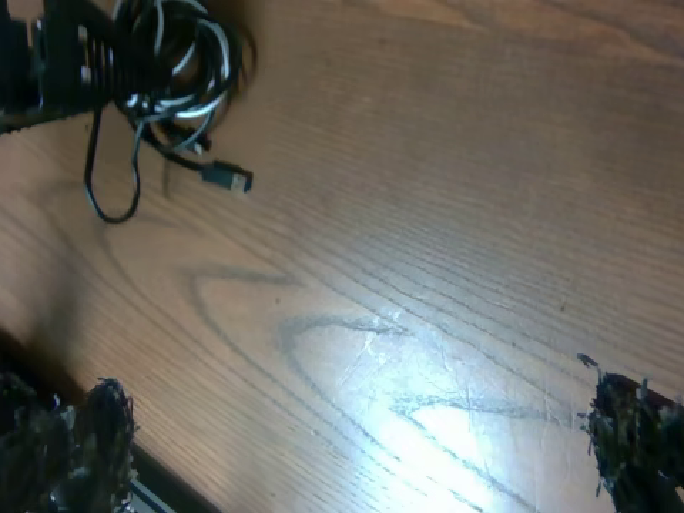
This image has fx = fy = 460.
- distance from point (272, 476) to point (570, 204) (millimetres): 271
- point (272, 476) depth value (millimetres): 336
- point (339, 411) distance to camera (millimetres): 307
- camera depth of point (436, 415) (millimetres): 277
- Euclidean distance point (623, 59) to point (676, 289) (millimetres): 116
